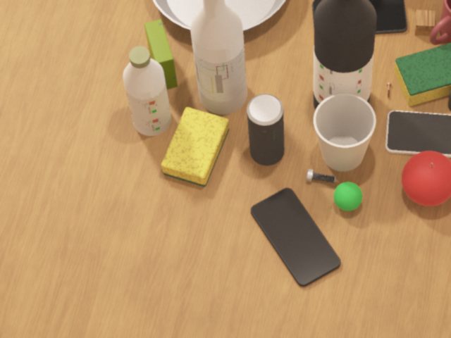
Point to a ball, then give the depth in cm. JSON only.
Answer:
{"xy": [347, 196], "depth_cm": 201.7}

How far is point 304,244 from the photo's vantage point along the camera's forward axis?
2020 millimetres

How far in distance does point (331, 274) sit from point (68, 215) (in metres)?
0.407

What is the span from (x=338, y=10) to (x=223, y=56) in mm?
198

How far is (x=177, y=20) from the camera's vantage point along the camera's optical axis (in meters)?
2.191

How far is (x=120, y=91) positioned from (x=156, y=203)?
207 mm

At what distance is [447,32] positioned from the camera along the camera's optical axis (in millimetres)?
2150

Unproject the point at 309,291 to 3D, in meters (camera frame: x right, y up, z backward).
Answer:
(0.121, -0.179, -1.994)

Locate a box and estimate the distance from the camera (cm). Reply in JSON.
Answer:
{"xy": [161, 51], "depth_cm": 210.1}

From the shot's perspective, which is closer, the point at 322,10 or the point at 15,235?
the point at 322,10

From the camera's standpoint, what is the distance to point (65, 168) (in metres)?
2.109

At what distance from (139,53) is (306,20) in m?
0.354

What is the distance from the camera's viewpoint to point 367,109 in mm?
2023

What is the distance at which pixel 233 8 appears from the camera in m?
2.226

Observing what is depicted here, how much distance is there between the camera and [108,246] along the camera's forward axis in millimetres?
2044

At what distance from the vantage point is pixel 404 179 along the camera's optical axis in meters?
2.015

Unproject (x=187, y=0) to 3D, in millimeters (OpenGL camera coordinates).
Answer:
(-61, 275, -2238)

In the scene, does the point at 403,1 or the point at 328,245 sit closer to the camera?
the point at 328,245

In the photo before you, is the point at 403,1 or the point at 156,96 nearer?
the point at 156,96
